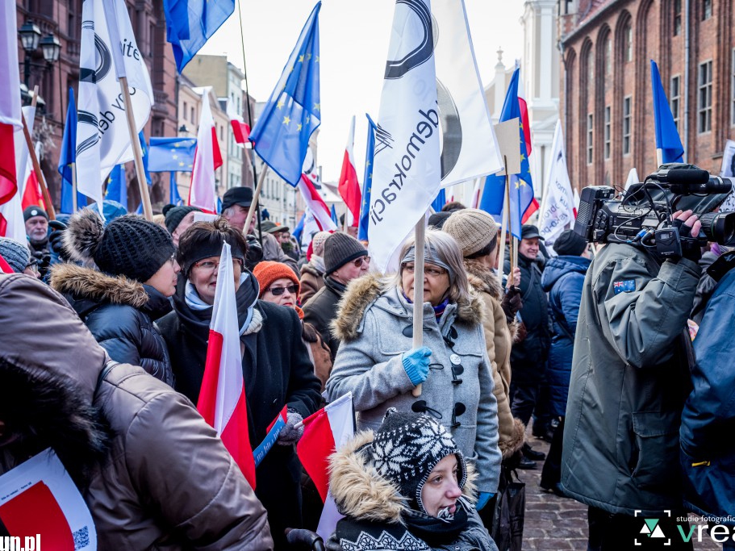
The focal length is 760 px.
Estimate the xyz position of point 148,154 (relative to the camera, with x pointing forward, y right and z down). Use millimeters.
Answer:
(10034, -2884, -1596)

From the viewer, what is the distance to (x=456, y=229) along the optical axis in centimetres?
459

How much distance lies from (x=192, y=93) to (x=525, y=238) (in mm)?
47614

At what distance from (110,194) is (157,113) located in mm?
26349

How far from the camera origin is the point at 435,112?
3.29 m

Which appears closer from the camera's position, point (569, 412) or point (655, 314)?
point (655, 314)

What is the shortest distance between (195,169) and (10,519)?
5914 mm

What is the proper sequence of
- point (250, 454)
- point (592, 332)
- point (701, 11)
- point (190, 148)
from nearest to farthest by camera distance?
point (250, 454) < point (592, 332) < point (190, 148) < point (701, 11)

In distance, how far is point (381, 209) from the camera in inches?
133

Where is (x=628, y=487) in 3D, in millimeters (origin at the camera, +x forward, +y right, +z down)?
(3502, 1192, 971)

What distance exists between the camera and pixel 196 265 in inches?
138

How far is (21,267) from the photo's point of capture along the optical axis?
337 centimetres

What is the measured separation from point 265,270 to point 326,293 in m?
0.48

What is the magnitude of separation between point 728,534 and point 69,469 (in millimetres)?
2618

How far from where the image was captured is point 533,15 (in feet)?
215

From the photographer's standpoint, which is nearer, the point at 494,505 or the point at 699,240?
the point at 699,240

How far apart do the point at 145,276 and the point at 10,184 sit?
0.65m

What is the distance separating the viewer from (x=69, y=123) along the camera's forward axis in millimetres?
7654

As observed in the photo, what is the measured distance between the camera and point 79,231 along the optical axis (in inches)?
141

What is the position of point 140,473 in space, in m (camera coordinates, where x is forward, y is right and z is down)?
(1.73, -0.52, 0.45)

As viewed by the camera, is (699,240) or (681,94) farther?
(681,94)

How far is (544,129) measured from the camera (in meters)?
59.7

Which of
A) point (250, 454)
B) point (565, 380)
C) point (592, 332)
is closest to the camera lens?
point (250, 454)
